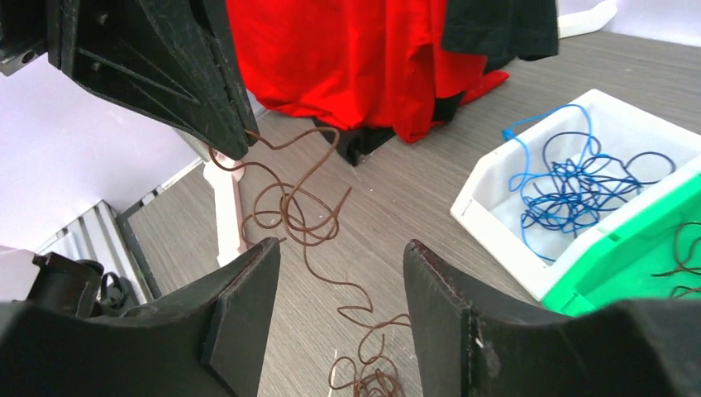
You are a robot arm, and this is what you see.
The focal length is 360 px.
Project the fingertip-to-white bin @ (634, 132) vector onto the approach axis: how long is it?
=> 6.8 in
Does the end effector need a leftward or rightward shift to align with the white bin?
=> right
